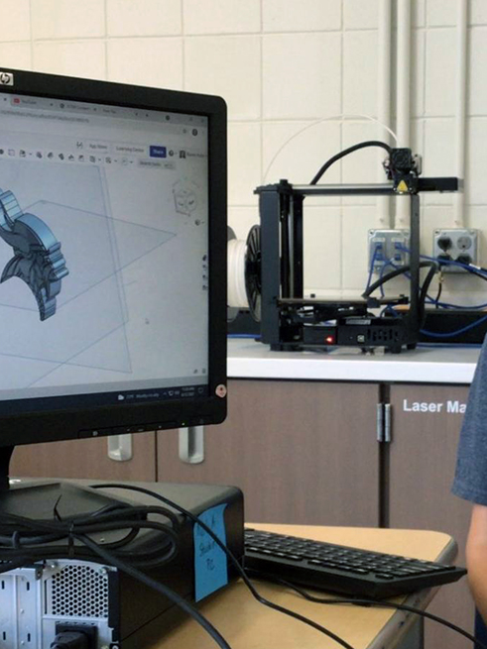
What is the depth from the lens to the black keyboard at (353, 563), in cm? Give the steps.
Edge pixels: (244, 541), (459, 580)
Real span across the view ≈ 20.6 cm
Apparent span = √((459 - 244)² + (580 - 541)²) = 219 px
Focal length ≈ 990 px
Depth = focal length · real span / apparent span = 990 · 20.6 / 219 = 93.1 cm
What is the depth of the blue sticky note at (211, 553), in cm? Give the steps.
Edge pixels: (208, 509), (212, 594)
Real span across the view ≈ 7.6 cm
Apparent span = √((212 - 208)² + (594 - 509)²) = 85 px
Depth = focal length · real span / apparent span = 990 · 7.6 / 85 = 88.5 cm
